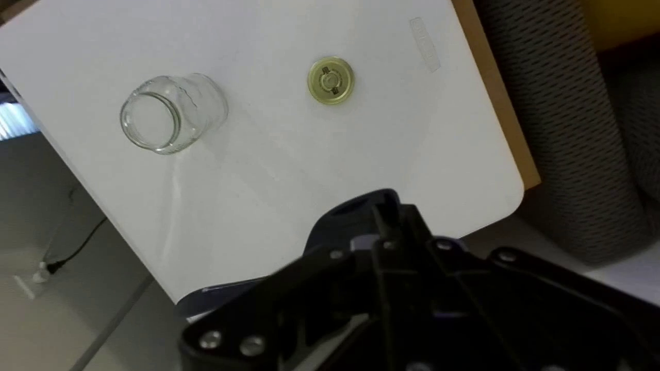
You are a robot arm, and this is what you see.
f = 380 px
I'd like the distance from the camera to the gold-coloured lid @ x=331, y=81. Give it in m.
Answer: 0.55
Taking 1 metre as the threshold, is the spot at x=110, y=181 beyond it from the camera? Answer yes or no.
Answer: no
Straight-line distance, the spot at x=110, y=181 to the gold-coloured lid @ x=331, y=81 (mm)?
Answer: 383
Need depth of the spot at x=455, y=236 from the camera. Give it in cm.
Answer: 64
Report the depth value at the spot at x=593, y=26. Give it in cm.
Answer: 66
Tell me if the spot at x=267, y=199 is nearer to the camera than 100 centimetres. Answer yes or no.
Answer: yes
